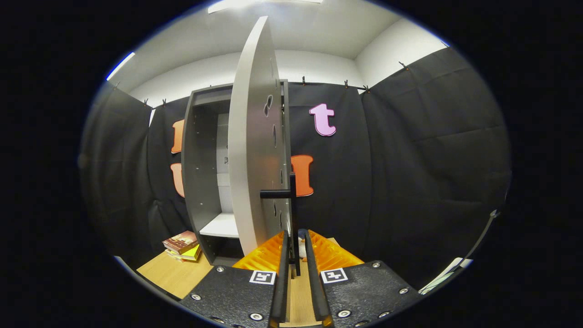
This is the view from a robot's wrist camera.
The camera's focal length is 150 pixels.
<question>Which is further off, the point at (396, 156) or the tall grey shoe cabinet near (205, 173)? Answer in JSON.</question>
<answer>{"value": "point at (396, 156)"}</answer>
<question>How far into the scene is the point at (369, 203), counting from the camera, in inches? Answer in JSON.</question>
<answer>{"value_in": 41.2}</answer>
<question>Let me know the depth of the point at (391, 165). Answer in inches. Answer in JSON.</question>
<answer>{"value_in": 36.1}</answer>
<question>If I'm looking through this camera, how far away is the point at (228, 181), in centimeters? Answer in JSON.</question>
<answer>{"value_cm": 70.6}</answer>
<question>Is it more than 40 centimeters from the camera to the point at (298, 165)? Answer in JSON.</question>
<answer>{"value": true}</answer>
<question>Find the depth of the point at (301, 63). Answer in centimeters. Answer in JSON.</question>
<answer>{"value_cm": 108.0}</answer>
